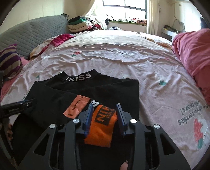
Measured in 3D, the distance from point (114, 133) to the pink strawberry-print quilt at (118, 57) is 34.4 centimetres.
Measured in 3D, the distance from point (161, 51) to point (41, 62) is 88.2 centimetres.
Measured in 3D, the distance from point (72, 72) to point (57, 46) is 67.1 centimetres.
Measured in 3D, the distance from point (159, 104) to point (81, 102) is 20.8 centimetres.
